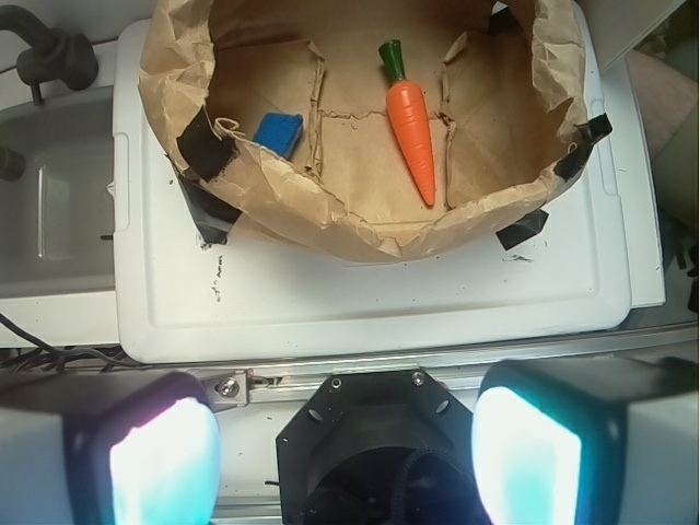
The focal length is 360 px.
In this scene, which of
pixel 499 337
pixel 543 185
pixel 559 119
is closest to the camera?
pixel 543 185

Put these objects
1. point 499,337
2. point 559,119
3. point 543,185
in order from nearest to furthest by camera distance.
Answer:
point 543,185 → point 559,119 → point 499,337

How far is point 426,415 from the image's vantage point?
0.829ft

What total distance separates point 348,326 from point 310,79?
199mm

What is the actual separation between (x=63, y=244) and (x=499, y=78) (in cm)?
39.6

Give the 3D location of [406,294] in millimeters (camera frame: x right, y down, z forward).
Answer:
(57, 21, 278)

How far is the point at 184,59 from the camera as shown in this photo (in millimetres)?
189

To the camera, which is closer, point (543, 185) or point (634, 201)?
point (543, 185)

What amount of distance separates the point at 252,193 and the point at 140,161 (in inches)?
6.86

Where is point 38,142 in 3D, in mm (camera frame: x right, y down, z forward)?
(-273, -116, 312)

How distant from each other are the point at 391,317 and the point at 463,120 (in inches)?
6.59

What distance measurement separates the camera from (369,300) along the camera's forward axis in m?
0.28

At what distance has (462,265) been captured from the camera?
278 mm

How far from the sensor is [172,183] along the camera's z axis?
11.31 inches

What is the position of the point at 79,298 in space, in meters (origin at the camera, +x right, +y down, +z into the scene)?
(-0.215, 0.026, 0.295)

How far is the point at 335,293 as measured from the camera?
0.28 meters

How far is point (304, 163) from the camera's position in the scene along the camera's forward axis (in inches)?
11.09

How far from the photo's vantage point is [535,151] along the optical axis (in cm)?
26.7

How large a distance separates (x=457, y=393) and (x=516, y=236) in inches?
4.94

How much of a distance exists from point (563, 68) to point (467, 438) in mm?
239

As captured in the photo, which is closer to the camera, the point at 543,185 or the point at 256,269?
the point at 543,185

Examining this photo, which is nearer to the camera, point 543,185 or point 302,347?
point 543,185

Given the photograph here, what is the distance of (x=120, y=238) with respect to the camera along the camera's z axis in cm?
28.5
